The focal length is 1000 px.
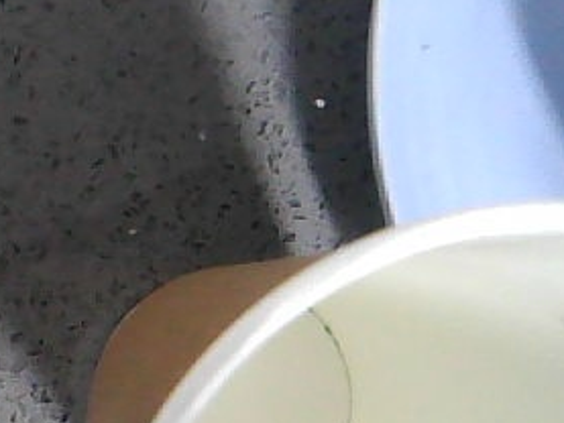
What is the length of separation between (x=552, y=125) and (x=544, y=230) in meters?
0.153

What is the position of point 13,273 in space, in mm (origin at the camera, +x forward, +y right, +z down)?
(217, -59, 14)

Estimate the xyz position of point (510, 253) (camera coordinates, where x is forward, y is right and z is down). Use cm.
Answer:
(12.1, 2.6, 0.5)

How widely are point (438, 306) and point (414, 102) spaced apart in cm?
7.2

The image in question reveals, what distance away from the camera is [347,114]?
0.244 meters

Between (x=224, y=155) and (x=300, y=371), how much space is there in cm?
5.3

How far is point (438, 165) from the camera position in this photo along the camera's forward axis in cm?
22.9

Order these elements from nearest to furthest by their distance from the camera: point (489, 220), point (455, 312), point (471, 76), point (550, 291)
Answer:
point (489, 220), point (550, 291), point (455, 312), point (471, 76)

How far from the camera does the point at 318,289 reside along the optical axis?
92 mm

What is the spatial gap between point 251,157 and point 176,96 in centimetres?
2.2

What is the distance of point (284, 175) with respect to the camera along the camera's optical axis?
0.779ft

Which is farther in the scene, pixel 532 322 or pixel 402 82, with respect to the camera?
pixel 402 82

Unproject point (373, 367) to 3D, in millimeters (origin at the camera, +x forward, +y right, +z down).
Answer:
(203, 18, 31)

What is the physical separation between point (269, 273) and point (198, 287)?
0.069 metres

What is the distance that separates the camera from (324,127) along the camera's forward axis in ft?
0.792

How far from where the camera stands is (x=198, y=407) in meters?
0.091

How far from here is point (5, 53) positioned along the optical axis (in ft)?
0.721

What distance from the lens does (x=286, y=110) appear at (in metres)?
0.239

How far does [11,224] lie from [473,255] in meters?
0.122

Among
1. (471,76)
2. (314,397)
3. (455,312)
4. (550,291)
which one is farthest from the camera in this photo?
(471,76)

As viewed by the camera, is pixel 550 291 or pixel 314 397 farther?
pixel 314 397

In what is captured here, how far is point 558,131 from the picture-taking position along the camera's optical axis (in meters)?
0.251
